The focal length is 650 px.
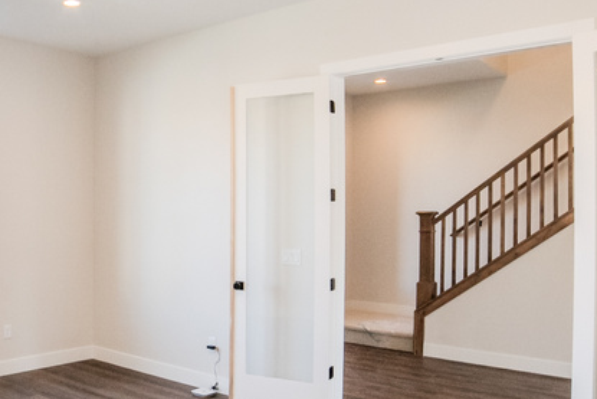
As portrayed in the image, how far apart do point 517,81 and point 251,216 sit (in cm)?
383

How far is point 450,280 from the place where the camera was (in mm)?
7394

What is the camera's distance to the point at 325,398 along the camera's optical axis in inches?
182

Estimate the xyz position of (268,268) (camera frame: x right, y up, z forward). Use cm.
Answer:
(-26, -53, 497)

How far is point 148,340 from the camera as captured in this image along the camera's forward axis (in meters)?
5.66

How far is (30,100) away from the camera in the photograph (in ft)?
18.2

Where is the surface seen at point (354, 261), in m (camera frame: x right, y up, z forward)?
(0.62, -0.79, 8.53)

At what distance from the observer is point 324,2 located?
15.7 feet

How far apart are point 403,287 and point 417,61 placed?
14.1 ft

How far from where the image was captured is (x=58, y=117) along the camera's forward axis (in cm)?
579

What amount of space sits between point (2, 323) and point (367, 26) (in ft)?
12.5

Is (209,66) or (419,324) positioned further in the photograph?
(419,324)

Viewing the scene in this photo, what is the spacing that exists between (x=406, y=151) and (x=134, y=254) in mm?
3781

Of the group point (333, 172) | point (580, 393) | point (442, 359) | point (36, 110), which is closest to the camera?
point (580, 393)

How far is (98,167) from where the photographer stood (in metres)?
6.11

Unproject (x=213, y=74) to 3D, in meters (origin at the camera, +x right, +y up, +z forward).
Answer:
(-0.73, 1.03, 5.34)

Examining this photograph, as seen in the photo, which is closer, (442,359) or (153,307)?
(153,307)

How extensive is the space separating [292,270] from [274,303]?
0.30 meters

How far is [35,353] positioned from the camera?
18.1 feet

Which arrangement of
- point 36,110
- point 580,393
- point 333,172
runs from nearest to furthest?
point 580,393 → point 333,172 → point 36,110

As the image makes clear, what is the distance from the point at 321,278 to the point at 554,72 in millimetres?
3962

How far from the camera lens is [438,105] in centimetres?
802

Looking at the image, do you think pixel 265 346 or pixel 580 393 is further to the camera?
pixel 265 346
